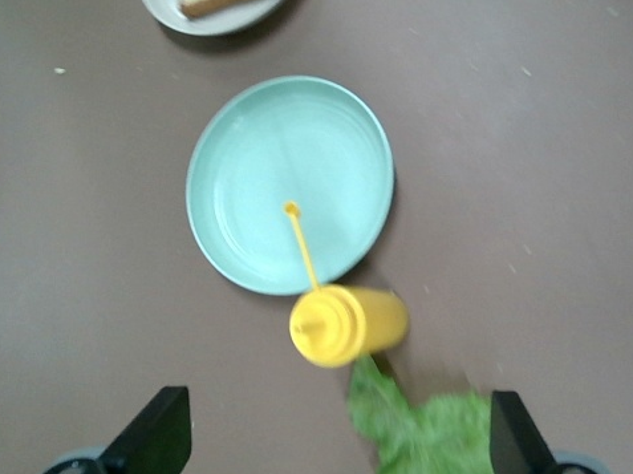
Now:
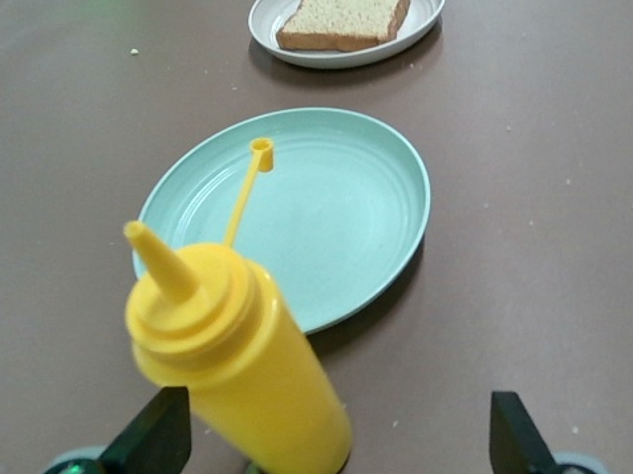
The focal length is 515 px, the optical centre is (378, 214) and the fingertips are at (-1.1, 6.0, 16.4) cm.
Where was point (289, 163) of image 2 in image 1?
[266, 135]
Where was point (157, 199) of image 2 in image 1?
[192, 211]
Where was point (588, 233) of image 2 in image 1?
[500, 106]
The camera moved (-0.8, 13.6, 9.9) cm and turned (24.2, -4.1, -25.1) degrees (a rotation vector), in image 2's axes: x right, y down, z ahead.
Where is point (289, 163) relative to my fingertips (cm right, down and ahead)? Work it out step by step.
In image 1: (266, 135)
Lens distortion: small
Corrected for the turn = (266, 135) rotated by (-24.2, 4.1, 25.1) degrees = (299, 316)
Disparity in y = 316 - 163 = 153 px
Pixels from centre = 316 - 214 = 102 px
Depth = (focal length · move down - pixels from centre · move ahead) / disparity = (515 · 13.6 - 102 · 9.9) / 153 = (7004 - 1009.8) / 153 = 5994.2 / 153 = 39.2 cm
Right of the camera = (x - centre x) · depth / focal length = (289 - 378) · 39.2 / 515 = -6.8 cm
Down from the camera = (y - centre y) · depth / focal length = (163 - 214) · 39.2 / 515 = -3.9 cm
Offset = (right, down, depth) - fingertips = (-6.8, -3.9, 39.2) - (-1.1, 6.0, 16.4) = (-5.7, -9.9, 22.8) cm
Would closing now pinch that exact spot? no
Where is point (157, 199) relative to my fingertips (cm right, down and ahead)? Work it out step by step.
In image 1: (192, 211)
Lens distortion: small
Corrected for the turn = (192, 211) rotated by (-24.2, 4.1, 25.1) degrees = (194, 354)
Disparity in y = 354 - 199 = 155 px
Pixels from centre = 354 - 214 = 140 px
Depth = (focal length · move down - pixels from centre · move ahead) / disparity = (515 · 13.6 - 140 · 9.9) / 155 = (7004 - 1386) / 155 = 5618 / 155 = 36.2 cm
Right of the camera = (x - centre x) · depth / focal length = (157 - 378) · 36.2 / 515 = -15.5 cm
Down from the camera = (y - centre y) · depth / focal length = (199 - 214) · 36.2 / 515 = -1.1 cm
Offset = (right, down, depth) - fingertips = (-15.5, -1.1, 36.2) - (-1.1, 6.0, 16.4) = (-14.4, -7.1, 19.8) cm
Would closing now pinch that exact spot? no
